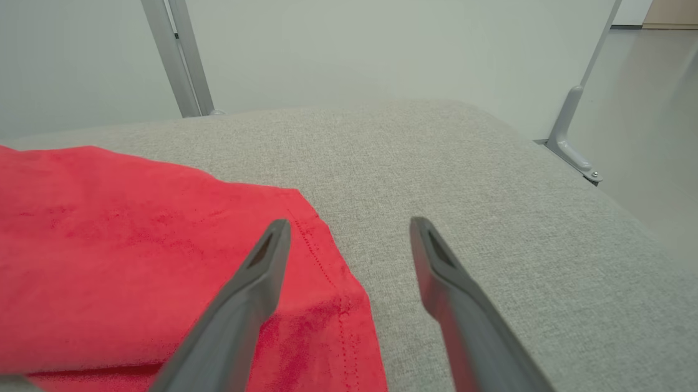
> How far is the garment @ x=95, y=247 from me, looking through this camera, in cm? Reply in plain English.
It's 16.7cm away.
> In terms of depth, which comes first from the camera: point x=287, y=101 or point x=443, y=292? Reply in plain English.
Point x=443, y=292 is nearer.
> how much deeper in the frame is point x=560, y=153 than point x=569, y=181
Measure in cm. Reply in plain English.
Roughly 65.0cm.
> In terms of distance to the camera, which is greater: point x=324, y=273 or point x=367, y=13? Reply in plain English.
My answer is point x=367, y=13.
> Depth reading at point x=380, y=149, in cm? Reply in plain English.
Roughly 30.1cm from the viewpoint.
